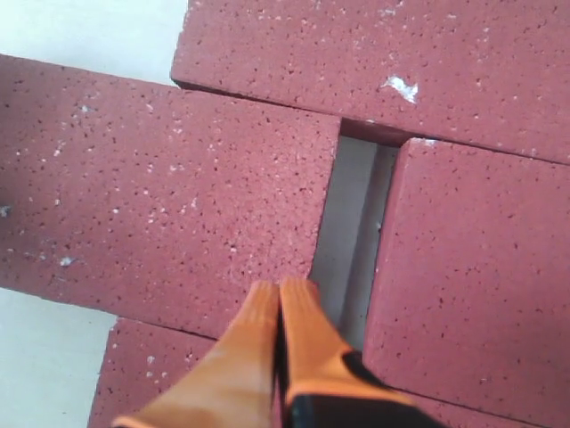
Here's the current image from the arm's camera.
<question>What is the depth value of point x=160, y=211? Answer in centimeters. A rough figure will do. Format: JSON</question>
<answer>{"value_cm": 22}</answer>
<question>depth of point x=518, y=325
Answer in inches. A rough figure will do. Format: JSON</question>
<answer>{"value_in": 8}</answer>
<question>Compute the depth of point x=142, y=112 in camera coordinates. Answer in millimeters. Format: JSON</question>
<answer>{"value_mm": 226}</answer>
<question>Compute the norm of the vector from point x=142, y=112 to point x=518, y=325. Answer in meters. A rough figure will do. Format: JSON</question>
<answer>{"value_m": 0.21}</answer>
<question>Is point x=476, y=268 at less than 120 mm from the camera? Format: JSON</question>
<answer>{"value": false}</answer>
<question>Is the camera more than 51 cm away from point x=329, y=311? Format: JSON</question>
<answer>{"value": false}</answer>
